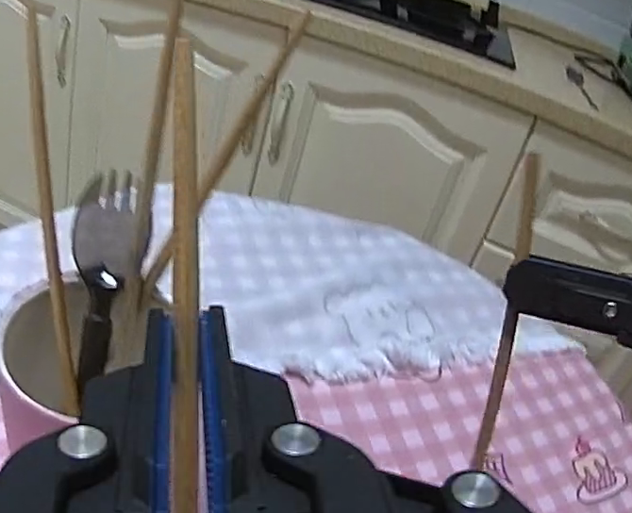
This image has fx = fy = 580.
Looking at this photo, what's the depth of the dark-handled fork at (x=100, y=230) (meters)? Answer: Around 0.225 meters.
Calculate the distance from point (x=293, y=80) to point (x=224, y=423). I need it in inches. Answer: Best guess: 33.9 inches.
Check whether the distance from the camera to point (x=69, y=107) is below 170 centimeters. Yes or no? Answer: Yes.
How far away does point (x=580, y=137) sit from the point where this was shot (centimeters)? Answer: Looks like 80.4 centimeters.
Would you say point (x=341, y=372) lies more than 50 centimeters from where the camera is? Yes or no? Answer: No.
